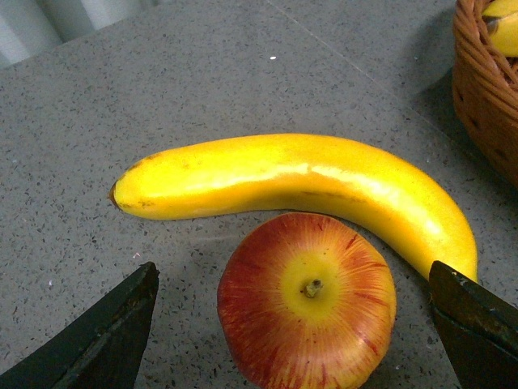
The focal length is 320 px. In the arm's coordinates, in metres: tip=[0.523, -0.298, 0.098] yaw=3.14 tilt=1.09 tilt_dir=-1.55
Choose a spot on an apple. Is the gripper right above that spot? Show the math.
Apple: pixel (307, 299)
Spot straight below the gripper: (285, 276)
Offset right in the image ≈ 0.007 m
Offset up in the image ≈ -0.007 m
Image right, in the arm's axes = (cos(yaw), sin(yaw)) = (cos(3.14), sin(3.14)) = (-1.000, 0.002)
Image up, in the arm's axes = (-sin(yaw), cos(yaw)) = (-0.002, -1.000)
Move = offset right * image right + offset up * image up = 0.007 * (-1.000, 0.002) + (-0.007) * (-0.002, -1.000) = (-0.007, 0.007) m
New position = tip + move = (0.523, -0.298) + (-0.007, 0.007) = (0.516, -0.291) m
Length of the move = sqrt((-0.007)^2 + 0.007^2) = 0.010 m
Lined up (within 0.02 m)? 0.010 < 0.02, so yes
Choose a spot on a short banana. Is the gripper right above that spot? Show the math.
Short banana: pixel (299, 182)
Spot straight below the gripper: (285, 276)
Offset right in the image ≈ 0.010 m
Offset up in the image ≈ 0.058 m
Image right, in the arm's axes = (cos(yaw), sin(yaw)) = (cos(3.14), sin(3.14)) = (-1.000, 0.002)
Image up, in the arm's axes = (-sin(yaw), cos(yaw)) = (-0.002, -1.000)
Move = offset right * image right + offset up * image up = 0.010 * (-1.000, 0.002) + 0.058 * (-0.002, -1.000) = (-0.010, -0.058) m
New position = tip + move = (0.523, -0.298) + (-0.010, -0.058) = (0.513, -0.356) m
Length of the move = sqrt((-0.010)^2 + (-0.058)^2) = 0.059 m
Lined up (within 0.02 m)? 0.059 >= 0.02, so no
